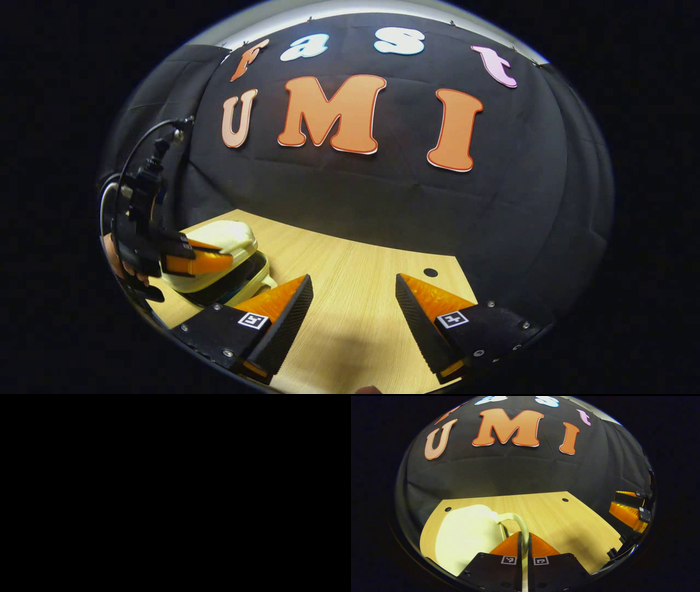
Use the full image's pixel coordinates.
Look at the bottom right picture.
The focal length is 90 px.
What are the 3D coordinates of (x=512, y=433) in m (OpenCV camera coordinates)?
(-0.072, -0.399, 0.370)

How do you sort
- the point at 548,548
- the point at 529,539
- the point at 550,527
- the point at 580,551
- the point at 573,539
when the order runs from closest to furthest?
the point at 548,548
the point at 529,539
the point at 580,551
the point at 573,539
the point at 550,527

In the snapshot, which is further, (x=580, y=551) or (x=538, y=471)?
(x=538, y=471)

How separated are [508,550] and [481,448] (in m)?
0.536

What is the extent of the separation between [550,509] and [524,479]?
297mm

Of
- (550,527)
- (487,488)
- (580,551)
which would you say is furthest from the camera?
(487,488)

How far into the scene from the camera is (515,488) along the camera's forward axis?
2.050ft

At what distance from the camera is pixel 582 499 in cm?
68.1

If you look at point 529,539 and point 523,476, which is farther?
point 523,476

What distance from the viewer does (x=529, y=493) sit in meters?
0.696

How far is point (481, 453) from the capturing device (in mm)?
401

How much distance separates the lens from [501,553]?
0.075 m

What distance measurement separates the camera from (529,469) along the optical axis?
0.566 meters

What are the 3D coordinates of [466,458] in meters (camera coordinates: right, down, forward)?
(-0.349, -0.252, 0.386)

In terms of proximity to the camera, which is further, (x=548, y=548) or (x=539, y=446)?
(x=539, y=446)

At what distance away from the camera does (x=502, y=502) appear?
60.8 cm

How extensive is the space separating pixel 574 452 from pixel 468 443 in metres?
0.689

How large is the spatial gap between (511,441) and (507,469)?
21.0 cm

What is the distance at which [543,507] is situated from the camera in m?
0.586

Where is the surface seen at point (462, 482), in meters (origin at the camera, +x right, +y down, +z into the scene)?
(-0.423, -0.100, 0.467)

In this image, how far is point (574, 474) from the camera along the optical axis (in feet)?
1.883

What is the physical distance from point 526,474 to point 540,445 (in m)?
0.242

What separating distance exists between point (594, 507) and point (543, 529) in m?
0.659
